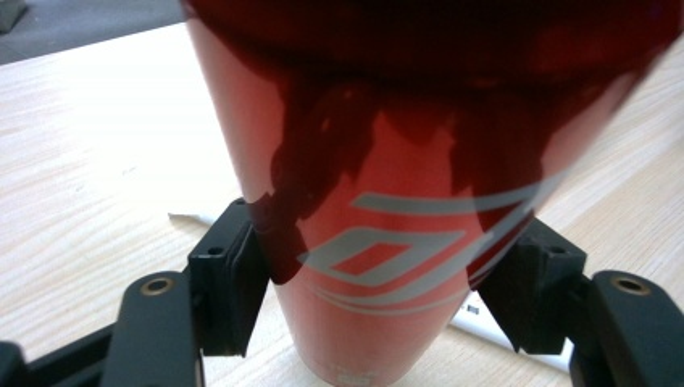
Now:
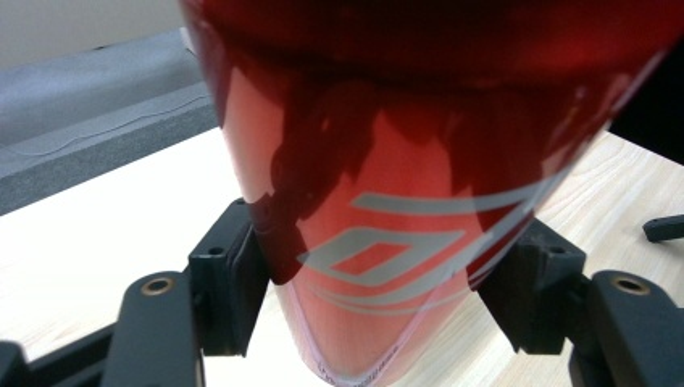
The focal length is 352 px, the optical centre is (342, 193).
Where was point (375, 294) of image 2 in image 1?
moved
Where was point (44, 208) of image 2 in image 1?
[82, 52]
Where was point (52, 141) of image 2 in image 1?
hidden
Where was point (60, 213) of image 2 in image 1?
[97, 57]
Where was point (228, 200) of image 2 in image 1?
hidden
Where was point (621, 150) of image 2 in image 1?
out of view
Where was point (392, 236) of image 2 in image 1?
moved
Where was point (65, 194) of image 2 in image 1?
[103, 43]
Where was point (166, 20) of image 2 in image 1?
out of view
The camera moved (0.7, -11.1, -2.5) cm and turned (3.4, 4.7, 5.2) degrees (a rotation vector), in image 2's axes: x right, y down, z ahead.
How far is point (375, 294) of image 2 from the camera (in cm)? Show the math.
In image 1: it moved, so can't triangulate
Depth ≈ 6.5 cm
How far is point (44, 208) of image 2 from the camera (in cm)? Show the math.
In image 1: (82, 52)
Lens distortion: small
Without the rotation = (82, 52) rotated by (-3.4, -4.7, -5.2) degrees = (29, 93)
Disparity in y = 93 − 208 = -115 px
Pixels from centre = 93 − 193 = -100 px
Depth = (focal length × move down − pixels from centre × move ahead) ÷ disparity = (352 × (-11.1) − (-100) × (-2.5)) ÷ (-115) = (-3907.2 − 250) ÷ (-115) = -4157.2 ÷ (-115) = 36.1 cm
